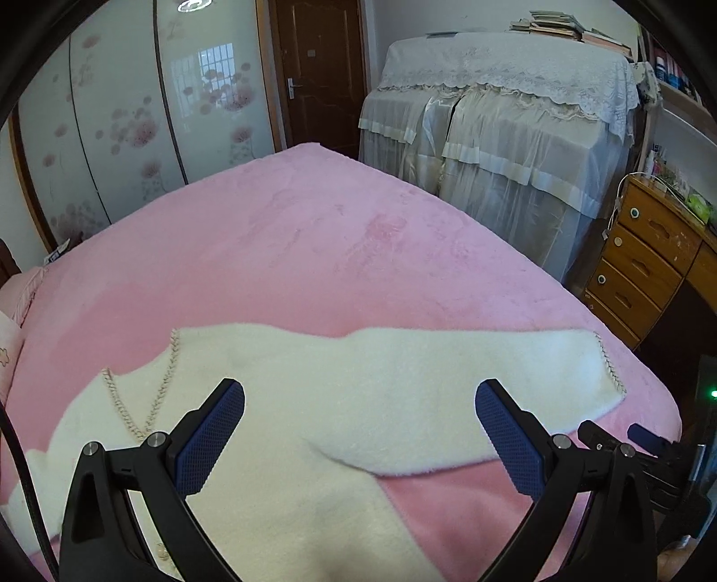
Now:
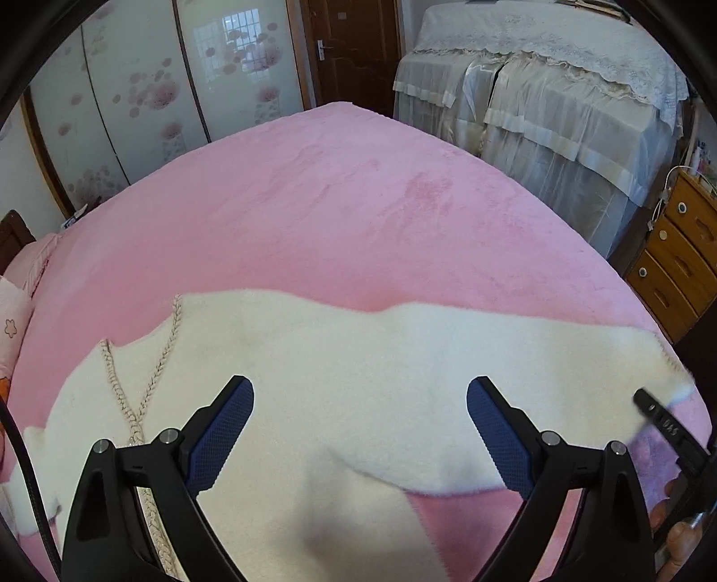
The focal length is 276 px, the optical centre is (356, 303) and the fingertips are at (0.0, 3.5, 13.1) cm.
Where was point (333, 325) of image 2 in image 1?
[309, 348]
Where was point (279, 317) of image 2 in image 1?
[264, 344]
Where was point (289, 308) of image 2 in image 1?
[272, 337]
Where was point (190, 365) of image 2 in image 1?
[191, 387]
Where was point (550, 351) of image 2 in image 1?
[492, 356]
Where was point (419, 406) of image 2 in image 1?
[379, 406]
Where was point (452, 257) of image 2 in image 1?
[405, 288]
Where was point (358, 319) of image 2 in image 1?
[329, 343]
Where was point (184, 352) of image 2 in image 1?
[184, 377]
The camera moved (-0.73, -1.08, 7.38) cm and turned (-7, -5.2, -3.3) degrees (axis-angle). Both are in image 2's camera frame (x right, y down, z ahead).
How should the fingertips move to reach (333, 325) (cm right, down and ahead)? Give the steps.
Same point in image 1: (309, 348)
Lens distortion: small
Without the rotation = (309, 348) rotated by (7, 5.2, 3.3) degrees = (333, 312)
Shift in y = 312 - 325 = -13 px
Pixels from centre = 312 - 303 = 9 px
Depth = (focal length * move down - pixels from centre * move ahead) / shift = (276 * (-1.08) - 9 * 7.38) / (-13) = (-298.08 - 66.42) / (-13) = -364.5 / (-13) = 28.0 cm
Right of the camera = (x - centre x) * depth / focal length = (333 - 356) * 28.0 / 276 = -2.3 cm
Down from the camera = (y - centre y) * depth / focal length = (325 - 303) * 28.0 / 276 = 2.2 cm
From the fingertips = (right, down, depth) - fingertips = (-2.3, 2.2, 28.0) - (0.0, 3.5, 13.1) = (-2.3, -1.3, 14.9) cm
Between the fingers? no
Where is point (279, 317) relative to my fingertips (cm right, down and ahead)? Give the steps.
Same point in image 1: (264, 344)
Lens distortion: too large to triangulate
Estimated depth ≈ 30.2 cm
Right of the camera ≈ -8.7 cm
Down from the camera ≈ 1.5 cm
From the fingertips = (right, down, depth) - fingertips = (-8.7, 1.5, 30.2) - (0.0, 3.5, 13.1) = (-8.7, -2.0, 17.1) cm
Between the fingers? no
